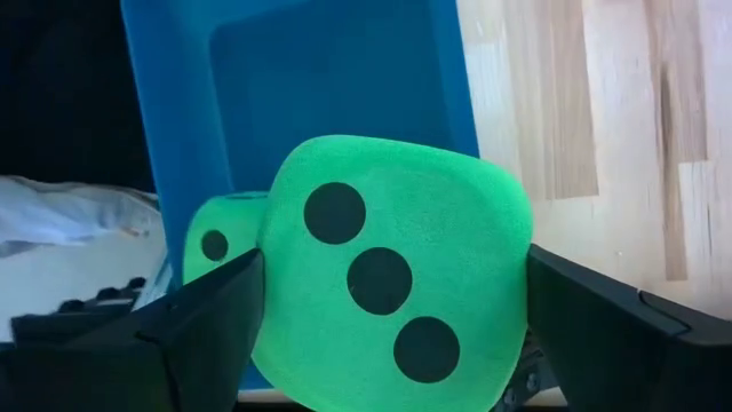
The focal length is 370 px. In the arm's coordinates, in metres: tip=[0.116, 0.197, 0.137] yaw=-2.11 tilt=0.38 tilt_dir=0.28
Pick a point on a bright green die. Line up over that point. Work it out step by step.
Bright green die: pixel (396, 286)
Going straight down, the gripper lands at: (400, 267)
Error right in the picture ≈ 0.001 m
Error up in the picture ≈ -0.002 m
Picture right, in the arm's axes = (cos(yaw), sin(yaw)) = (cos(-2.11), sin(-2.11)) = (-0.513, -0.858)
Picture up, in the arm's axes = (-sin(yaw), cos(yaw)) = (0.858, -0.513)
Move = error right · picture right + error up · picture up = 0.001 · (-0.513, -0.858) + (-0.002) · (0.858, -0.513) = (-0.002, 0.000) m
New position = tip + move = (0.116, 0.197) + (-0.002, 0.000) = (0.114, 0.197) m
Length of the move = √((-0.002)² + 0.000²) = 0.002 m
Lined up to begin with (within 0.02 m)? 0.002 < 0.02, so yes
